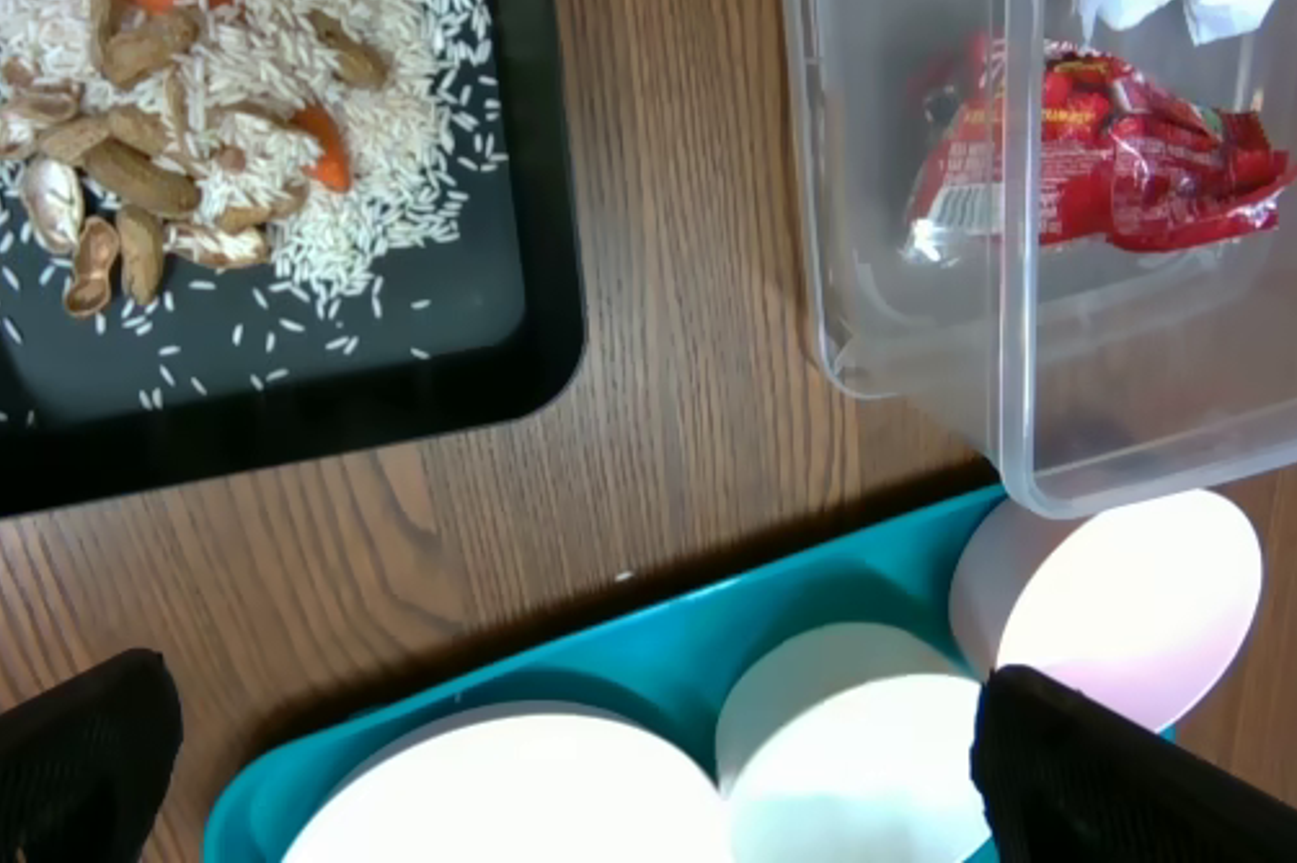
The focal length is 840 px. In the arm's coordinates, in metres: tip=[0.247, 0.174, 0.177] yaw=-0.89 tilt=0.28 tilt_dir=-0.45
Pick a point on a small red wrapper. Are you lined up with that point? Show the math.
Small red wrapper: at (1163, 169)
Spot straight below the gripper: (427, 320)
Error right in the image ≈ 0.238 m
Error up in the image ≈ 0.047 m
Image right, in the arm's axes = (cos(yaw), sin(yaw)) = (cos(-0.89), sin(-0.89)) = (0.629, -0.777)
Image up, in the arm's axes = (-sin(yaw), cos(yaw)) = (0.777, 0.629)
Move = error right · image right + error up · image up = 0.238 · (0.629, -0.777) + 0.047 · (0.777, 0.629) = (0.186, -0.155) m
Target = tip + move = (0.247, 0.174) + (0.186, -0.155) = (0.433, 0.019) m
Length of the move = √(0.186² + (-0.155)²) = 0.242 m
Lined up (within 0.02 m)? 0.242 ≥ 0.02, so no
